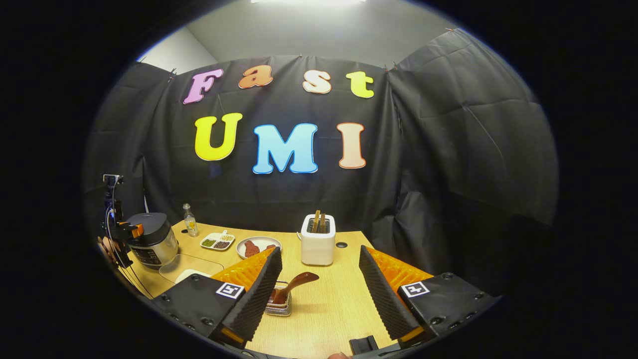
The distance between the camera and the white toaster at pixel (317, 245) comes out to 52 centimeters.
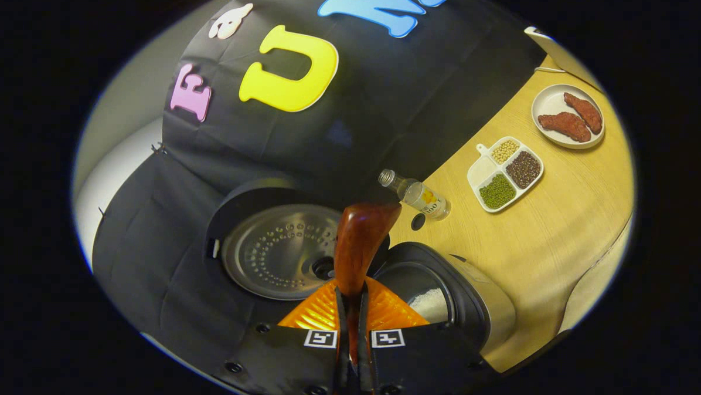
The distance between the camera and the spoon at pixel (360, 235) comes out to 9 centimeters.
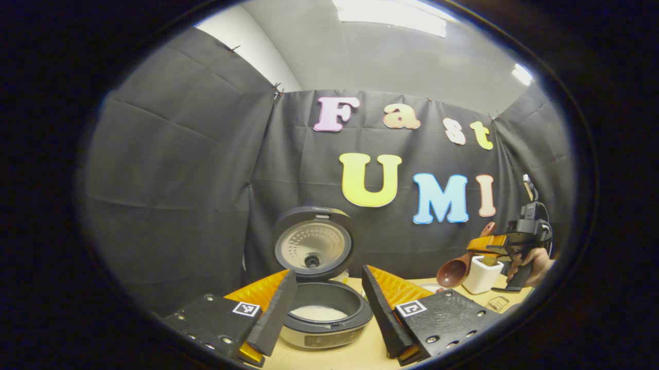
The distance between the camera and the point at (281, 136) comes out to 108 centimeters.
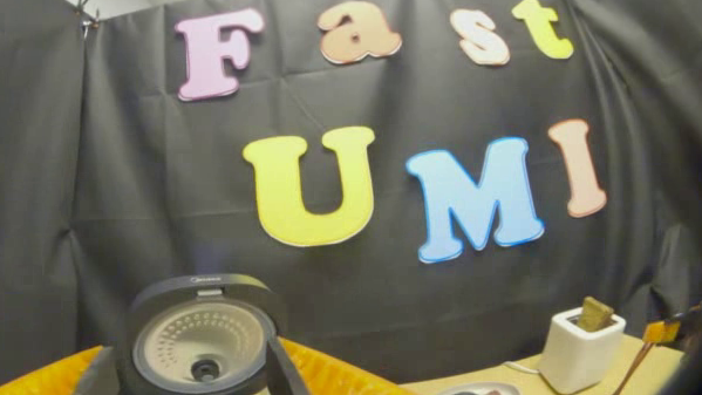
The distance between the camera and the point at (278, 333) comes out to 54 centimeters.
